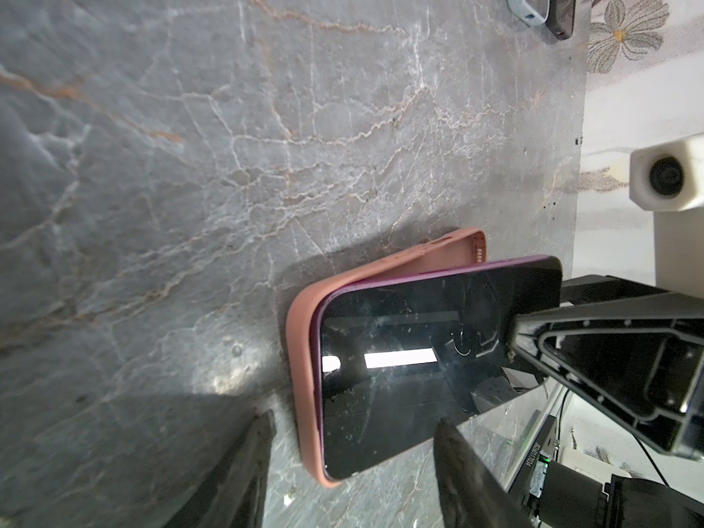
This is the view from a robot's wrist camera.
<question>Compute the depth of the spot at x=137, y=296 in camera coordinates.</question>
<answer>about 0.072 metres</answer>
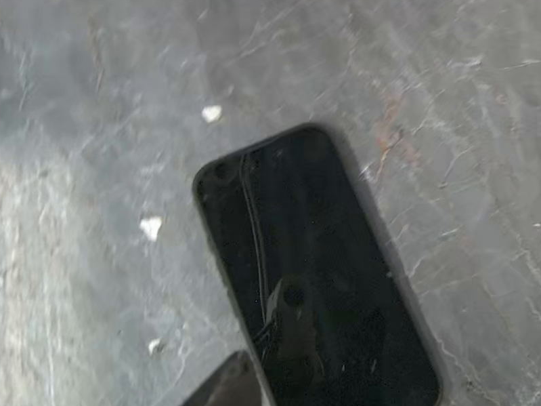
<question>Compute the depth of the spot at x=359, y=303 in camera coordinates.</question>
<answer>about 0.236 metres</answer>
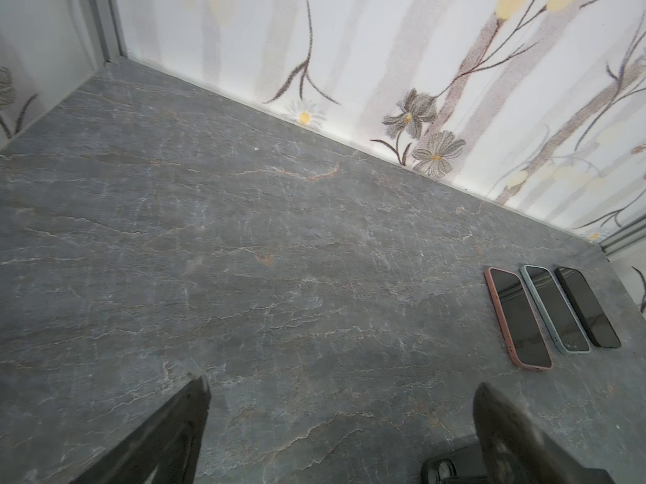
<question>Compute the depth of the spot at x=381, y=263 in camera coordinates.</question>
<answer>about 0.386 metres</answer>
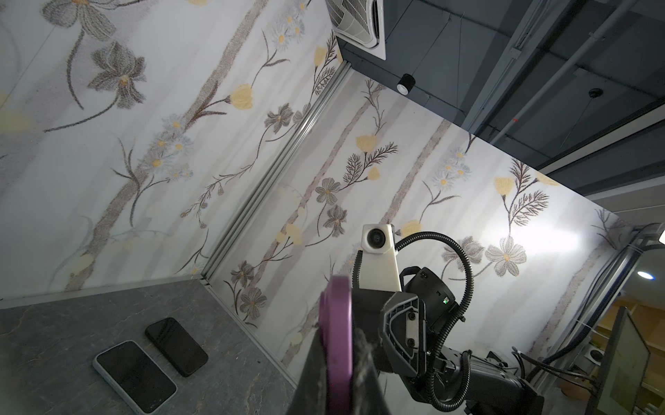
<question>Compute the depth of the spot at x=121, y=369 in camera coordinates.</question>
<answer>about 0.441 metres</answer>
